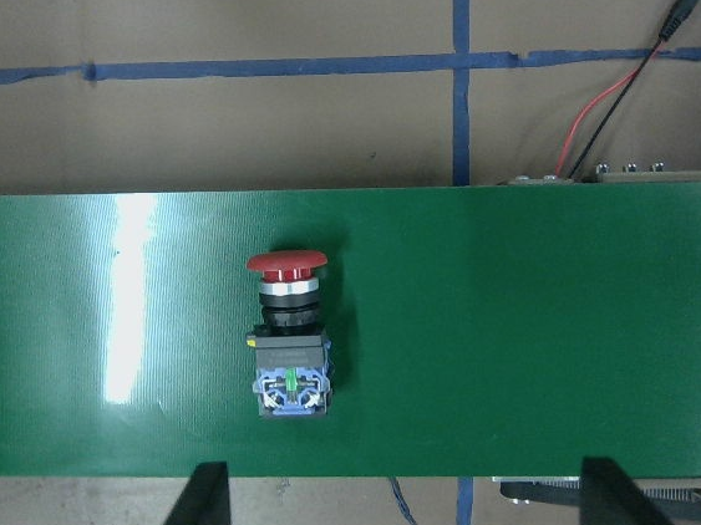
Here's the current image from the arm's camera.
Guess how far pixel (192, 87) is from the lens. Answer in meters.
0.37 m.

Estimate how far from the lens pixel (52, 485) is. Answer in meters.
0.39 m.

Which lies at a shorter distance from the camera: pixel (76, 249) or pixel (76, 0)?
Pixel (76, 249).

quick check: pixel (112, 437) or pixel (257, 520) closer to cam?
Pixel (112, 437).

